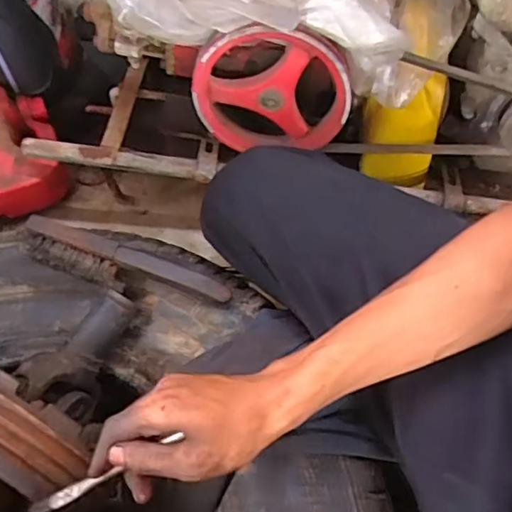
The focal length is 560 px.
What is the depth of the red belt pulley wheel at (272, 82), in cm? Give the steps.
Endpoints: (191, 88), (351, 88)
True size ≈ 18.9 cm
Size in the image = 351 − 191 = 160 px
Distance = focal length × true size / size in the image = 560 × 18.9 / 160 = 66.2 cm
